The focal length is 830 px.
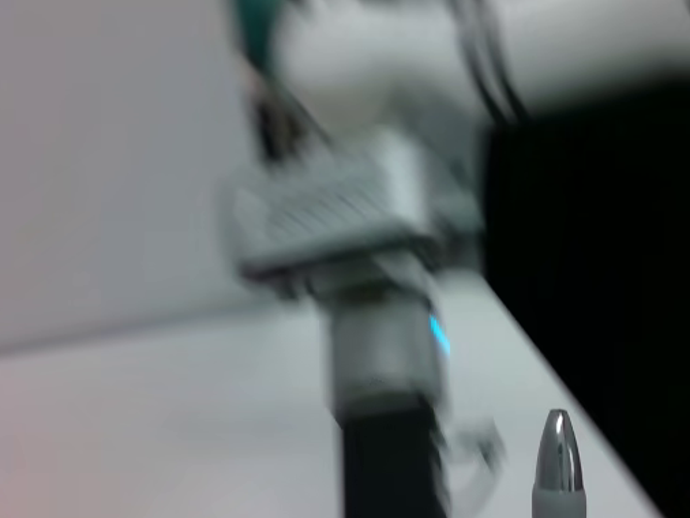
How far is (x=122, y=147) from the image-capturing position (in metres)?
0.699

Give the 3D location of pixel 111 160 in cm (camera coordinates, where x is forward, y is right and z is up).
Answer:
(70.1, -19.5, 8.3)

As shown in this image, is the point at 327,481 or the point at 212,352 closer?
the point at 327,481

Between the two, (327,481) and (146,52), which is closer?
(327,481)

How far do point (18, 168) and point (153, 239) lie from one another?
0.406 feet

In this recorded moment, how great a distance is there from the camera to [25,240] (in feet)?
2.345

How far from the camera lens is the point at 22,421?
64.7cm

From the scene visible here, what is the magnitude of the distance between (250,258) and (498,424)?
0.338 meters

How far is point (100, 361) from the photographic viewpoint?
0.712 metres

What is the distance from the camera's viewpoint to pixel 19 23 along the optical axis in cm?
63.8

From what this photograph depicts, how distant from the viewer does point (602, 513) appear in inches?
20.40

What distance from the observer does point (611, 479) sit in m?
0.543

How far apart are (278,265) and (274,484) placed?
11.38 inches

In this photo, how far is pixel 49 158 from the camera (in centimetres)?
68.9

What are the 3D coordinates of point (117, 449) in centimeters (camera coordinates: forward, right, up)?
(60.8, -16.6, -13.9)

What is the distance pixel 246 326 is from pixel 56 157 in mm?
212

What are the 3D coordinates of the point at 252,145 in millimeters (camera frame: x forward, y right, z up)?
(728, -80, 99)

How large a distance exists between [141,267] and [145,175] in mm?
89

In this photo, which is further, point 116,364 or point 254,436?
point 116,364

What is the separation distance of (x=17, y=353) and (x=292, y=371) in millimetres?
252

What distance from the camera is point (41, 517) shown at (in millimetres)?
554
